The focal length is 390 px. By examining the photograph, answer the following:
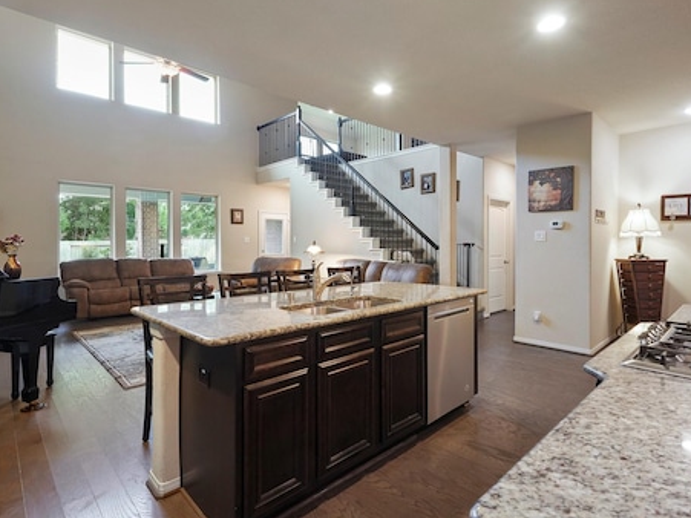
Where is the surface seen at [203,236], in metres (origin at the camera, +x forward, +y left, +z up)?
(8.73, 3.10, 0.53)

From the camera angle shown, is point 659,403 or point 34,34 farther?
point 34,34

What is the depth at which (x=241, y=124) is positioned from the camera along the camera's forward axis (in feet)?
29.9

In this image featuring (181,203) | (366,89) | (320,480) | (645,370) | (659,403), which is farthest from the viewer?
(181,203)

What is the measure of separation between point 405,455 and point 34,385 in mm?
2800

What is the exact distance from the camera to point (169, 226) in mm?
8201

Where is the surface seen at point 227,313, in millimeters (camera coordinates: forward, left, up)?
(2115, 614, -276)

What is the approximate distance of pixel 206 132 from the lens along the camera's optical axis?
8.61 metres

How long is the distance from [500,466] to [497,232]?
16.0ft

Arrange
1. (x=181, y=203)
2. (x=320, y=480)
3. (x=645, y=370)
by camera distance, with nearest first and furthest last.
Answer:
(x=645, y=370)
(x=320, y=480)
(x=181, y=203)

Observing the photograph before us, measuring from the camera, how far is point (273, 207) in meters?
9.76

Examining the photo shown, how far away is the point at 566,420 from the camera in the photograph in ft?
2.66

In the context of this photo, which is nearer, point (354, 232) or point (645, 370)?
point (645, 370)

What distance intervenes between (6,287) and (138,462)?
1.68 meters

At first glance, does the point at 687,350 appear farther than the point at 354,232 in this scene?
No

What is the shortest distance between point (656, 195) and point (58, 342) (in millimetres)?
7478

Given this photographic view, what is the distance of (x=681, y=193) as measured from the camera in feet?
14.1

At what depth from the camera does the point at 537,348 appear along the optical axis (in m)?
4.41

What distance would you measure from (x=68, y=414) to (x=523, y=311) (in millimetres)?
4446

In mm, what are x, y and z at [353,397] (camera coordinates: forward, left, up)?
(2118, -49, -723)

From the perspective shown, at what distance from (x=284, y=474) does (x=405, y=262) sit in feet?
15.1

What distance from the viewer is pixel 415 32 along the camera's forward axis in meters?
2.42

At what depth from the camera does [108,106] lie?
7360mm
